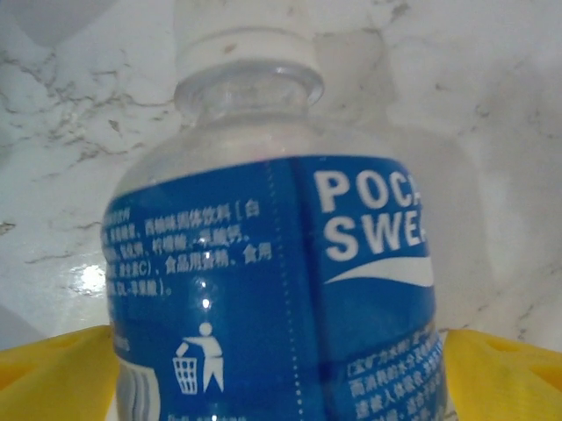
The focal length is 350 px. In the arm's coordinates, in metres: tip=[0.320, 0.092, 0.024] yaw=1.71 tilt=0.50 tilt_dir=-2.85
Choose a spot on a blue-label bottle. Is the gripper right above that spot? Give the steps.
Blue-label bottle: pixel (281, 290)
Spot straight below the gripper: (283, 346)
Gap right in the picture ≈ 0.003 m
Gap up in the picture ≈ 0.021 m
Picture right, in the arm's axes = (cos(yaw), sin(yaw)) = (cos(1.71), sin(1.71)) = (-0.139, 0.990)
Picture up, in the arm's axes = (-sin(yaw), cos(yaw)) = (-0.990, -0.139)
Move = gap right × picture right + gap up × picture up = 0.003 × (-0.139, 0.990) + 0.021 × (-0.990, -0.139) = (-0.021, 0.000) m
Goal = tip + move = (0.320, 0.092) + (-0.021, 0.000) = (0.299, 0.092) m
Distance to move = √((-0.021)² + 0.000²) = 0.021 m
Lined up (within 0.02 m)? 0.021 ≥ 0.02, so no
